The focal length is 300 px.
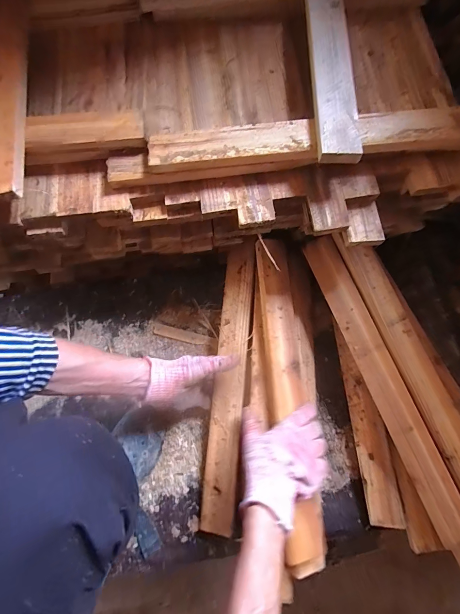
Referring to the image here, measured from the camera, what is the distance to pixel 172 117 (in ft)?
1.50

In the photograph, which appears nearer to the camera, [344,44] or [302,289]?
[344,44]

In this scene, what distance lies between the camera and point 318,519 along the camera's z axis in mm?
501

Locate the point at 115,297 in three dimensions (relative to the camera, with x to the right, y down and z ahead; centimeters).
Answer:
(-23.2, -2.6, 61.7)

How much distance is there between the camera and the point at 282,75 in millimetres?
457

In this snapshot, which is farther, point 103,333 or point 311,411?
point 103,333

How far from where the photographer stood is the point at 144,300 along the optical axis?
0.62 meters

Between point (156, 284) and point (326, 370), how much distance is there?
0.38 m

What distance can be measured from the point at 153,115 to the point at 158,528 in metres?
0.68

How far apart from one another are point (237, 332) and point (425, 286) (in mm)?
396

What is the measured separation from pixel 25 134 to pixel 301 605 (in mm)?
1634

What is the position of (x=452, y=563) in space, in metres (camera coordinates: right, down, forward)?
(0.757, 0.858, 1.098)

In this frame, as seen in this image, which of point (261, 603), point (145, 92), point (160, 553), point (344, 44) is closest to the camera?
point (261, 603)

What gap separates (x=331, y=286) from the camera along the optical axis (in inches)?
19.88

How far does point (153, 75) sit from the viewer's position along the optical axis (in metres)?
0.47

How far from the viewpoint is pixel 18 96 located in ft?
1.32

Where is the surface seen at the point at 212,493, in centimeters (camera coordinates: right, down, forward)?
(-2.8, 29.8, 52.4)

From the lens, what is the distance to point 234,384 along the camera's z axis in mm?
536

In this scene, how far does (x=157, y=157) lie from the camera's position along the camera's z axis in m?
0.40

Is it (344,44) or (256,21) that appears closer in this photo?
(344,44)

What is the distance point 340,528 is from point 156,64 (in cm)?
83.0

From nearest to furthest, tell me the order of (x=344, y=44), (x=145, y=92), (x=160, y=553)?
(x=344, y=44) → (x=145, y=92) → (x=160, y=553)

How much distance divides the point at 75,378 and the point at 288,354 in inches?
12.26
